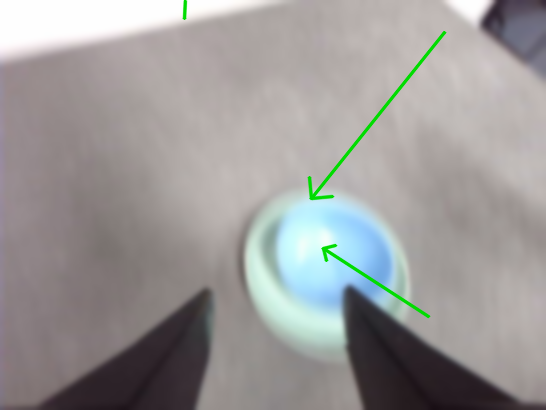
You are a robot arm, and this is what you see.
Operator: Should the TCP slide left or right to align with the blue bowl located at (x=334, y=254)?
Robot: Right!
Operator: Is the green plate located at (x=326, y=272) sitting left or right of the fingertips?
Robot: It's right for the green plate located at (x=326, y=272).
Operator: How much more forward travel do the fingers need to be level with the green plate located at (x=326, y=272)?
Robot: 30.8 centimeters ahead.
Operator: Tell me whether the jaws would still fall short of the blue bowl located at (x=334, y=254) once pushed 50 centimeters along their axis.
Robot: no
